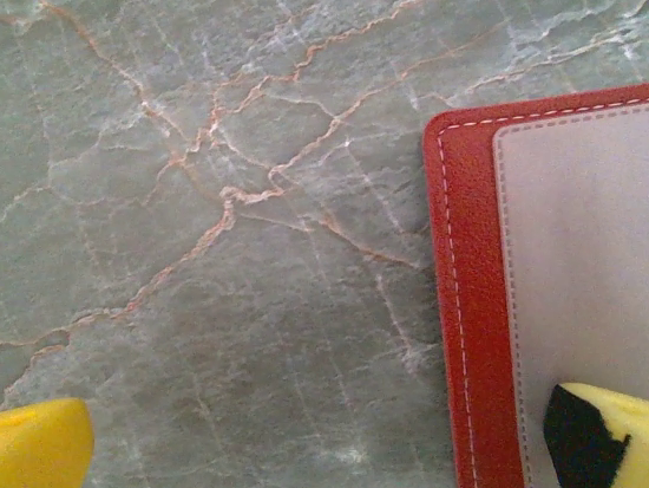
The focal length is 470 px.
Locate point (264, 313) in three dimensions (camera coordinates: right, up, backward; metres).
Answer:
(-0.014, -0.016, -0.107)

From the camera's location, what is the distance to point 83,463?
0.09 meters

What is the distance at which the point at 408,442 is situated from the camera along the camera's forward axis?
10.5 centimetres

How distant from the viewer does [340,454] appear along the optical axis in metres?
0.11

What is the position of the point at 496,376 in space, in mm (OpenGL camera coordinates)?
(36, -28, -100)

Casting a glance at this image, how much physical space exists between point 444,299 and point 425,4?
0.204 ft

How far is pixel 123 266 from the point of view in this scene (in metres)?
0.11

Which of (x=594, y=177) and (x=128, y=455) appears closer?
(x=594, y=177)

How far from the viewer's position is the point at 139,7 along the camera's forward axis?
0.10m

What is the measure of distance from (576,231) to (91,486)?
130 mm

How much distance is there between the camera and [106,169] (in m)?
0.11

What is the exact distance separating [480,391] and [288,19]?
0.09 meters

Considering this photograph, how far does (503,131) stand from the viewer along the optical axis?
0.10 meters

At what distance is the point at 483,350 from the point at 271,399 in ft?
0.16

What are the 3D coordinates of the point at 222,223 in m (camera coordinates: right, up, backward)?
(-0.024, 0.005, -0.106)

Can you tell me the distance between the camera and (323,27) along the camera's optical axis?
0.10 m

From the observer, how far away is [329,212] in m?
0.10

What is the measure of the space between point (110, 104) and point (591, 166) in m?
0.11

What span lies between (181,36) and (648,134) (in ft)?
0.33
